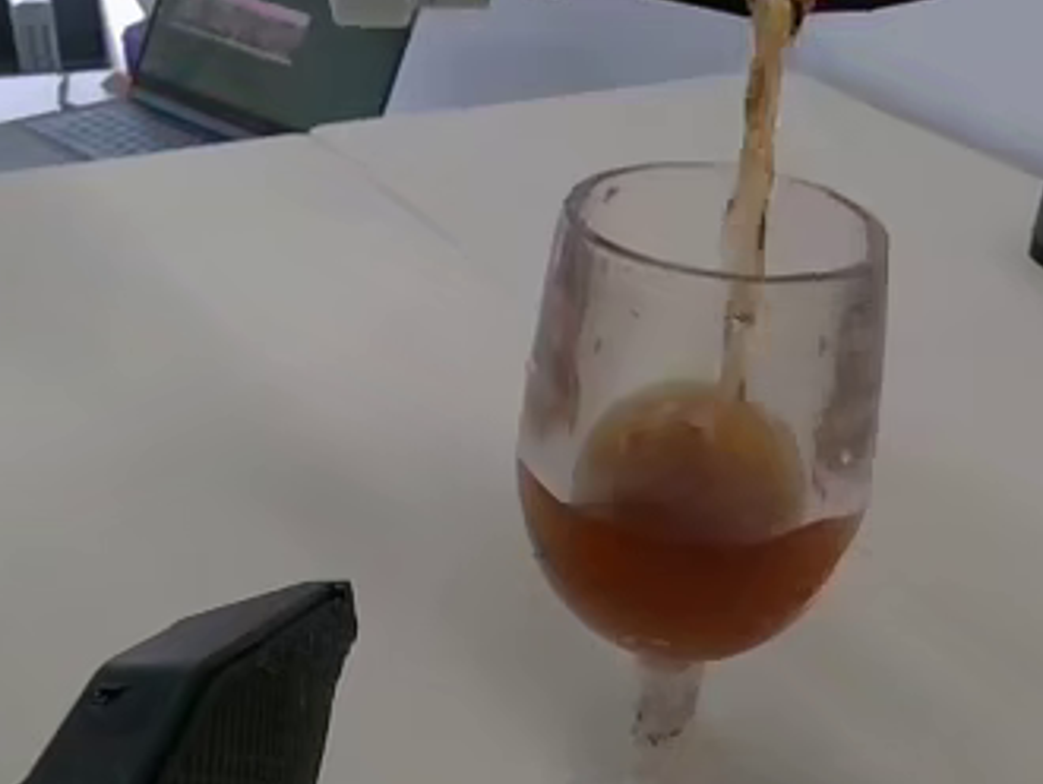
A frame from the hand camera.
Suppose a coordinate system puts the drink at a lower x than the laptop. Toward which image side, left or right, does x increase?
Left.

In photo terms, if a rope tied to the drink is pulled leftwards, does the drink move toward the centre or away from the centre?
Toward the centre.

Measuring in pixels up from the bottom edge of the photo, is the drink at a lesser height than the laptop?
Yes.

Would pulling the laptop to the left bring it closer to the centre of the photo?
No.

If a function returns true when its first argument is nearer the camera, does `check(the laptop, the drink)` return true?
No.

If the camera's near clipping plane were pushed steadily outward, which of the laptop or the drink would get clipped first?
The drink.

